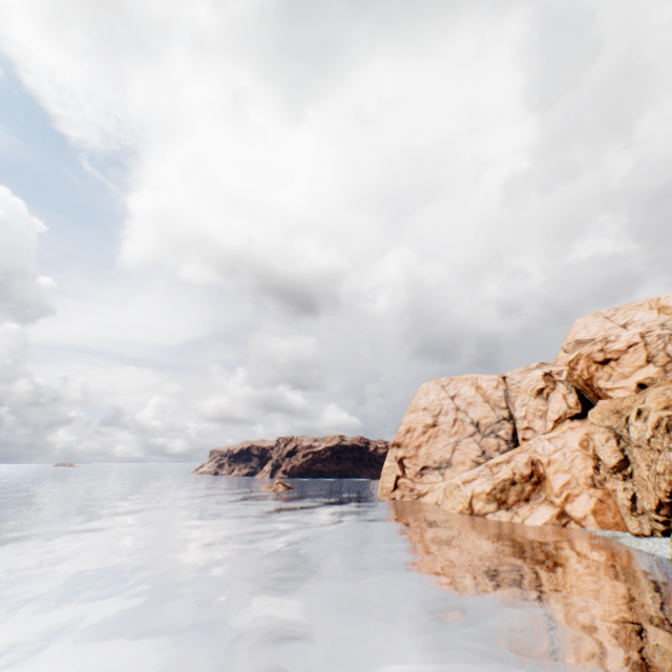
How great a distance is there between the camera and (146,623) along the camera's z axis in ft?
54.7

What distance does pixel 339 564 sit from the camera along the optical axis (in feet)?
84.5

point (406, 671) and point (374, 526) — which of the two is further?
point (374, 526)

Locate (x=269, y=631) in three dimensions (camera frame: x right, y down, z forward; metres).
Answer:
(-3.15, 13.96, 15.87)

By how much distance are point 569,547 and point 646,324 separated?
195ft

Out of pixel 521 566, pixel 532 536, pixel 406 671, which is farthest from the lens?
pixel 532 536

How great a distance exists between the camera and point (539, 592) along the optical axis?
20.4 metres

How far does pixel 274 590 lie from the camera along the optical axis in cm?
2064

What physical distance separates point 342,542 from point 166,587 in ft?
54.2

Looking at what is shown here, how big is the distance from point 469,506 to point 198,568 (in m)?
38.3

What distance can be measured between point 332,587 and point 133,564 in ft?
51.9

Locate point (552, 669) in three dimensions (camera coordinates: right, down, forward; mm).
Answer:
(8450, 12991, 13094)

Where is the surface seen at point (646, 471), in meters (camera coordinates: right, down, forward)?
(29.69, 13.01, 32.16)

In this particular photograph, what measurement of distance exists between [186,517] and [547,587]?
42510 mm

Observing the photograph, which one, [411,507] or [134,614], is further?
[411,507]

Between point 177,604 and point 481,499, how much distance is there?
41.8 metres

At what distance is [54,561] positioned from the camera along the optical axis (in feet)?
86.7

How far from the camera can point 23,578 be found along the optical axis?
2275 centimetres

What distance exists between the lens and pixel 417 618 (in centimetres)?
1714

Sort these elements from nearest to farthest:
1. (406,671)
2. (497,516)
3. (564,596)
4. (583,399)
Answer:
1. (406,671)
2. (564,596)
3. (497,516)
4. (583,399)

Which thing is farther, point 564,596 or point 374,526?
point 374,526

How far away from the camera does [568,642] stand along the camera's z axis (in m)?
15.1

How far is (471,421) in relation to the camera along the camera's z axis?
75750mm
